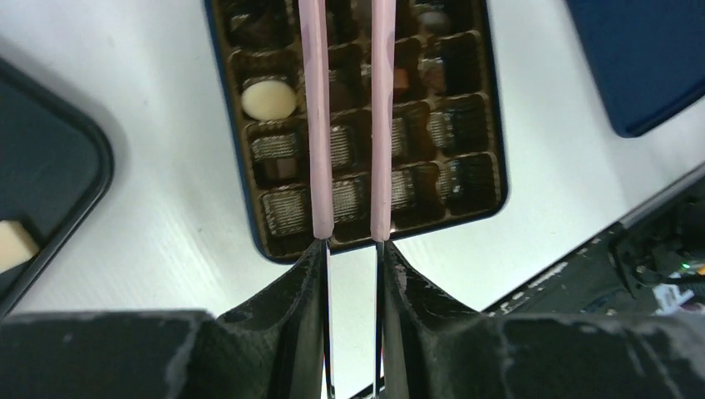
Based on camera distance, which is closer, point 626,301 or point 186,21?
point 186,21

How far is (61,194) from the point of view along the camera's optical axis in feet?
0.78

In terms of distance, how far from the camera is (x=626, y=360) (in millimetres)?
32

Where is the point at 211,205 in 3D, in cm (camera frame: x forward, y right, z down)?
(26.4, -10.8, 0.3)

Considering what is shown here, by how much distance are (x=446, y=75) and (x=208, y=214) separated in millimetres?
202

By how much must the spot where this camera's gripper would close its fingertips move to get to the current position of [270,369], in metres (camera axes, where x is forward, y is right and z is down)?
(-0.099, -0.010, 0.005)

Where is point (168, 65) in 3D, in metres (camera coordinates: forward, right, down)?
(0.248, -0.132, -0.095)

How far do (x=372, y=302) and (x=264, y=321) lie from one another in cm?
24.3

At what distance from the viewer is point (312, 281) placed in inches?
3.83

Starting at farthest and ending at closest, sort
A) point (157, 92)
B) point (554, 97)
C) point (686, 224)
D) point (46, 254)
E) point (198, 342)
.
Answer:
point (686, 224) → point (554, 97) → point (157, 92) → point (46, 254) → point (198, 342)

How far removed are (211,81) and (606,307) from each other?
424mm

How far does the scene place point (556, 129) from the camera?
13.23 inches

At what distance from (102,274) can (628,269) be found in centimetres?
46.7

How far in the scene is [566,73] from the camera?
0.33m

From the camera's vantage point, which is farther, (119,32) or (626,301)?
(626,301)

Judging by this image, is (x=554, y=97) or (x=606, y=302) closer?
(x=554, y=97)

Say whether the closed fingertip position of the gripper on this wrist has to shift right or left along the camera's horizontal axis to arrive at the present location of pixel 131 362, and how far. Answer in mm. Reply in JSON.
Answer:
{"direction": "left", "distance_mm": 18}

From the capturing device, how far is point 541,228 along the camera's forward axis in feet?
1.12

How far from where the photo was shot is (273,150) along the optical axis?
25.3 centimetres

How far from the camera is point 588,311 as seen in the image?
1.187 ft

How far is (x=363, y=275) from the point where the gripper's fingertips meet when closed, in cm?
15.6

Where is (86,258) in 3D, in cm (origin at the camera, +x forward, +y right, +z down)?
(24.6, -18.7, 4.0)

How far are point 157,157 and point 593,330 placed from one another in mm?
276

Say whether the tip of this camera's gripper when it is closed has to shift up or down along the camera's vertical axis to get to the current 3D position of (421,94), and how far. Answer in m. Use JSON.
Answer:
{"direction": "up", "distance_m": 0.094}

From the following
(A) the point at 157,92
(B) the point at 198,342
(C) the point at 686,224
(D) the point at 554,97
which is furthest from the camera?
(C) the point at 686,224

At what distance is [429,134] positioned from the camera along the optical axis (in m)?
0.26

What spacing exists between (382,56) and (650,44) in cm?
39.6
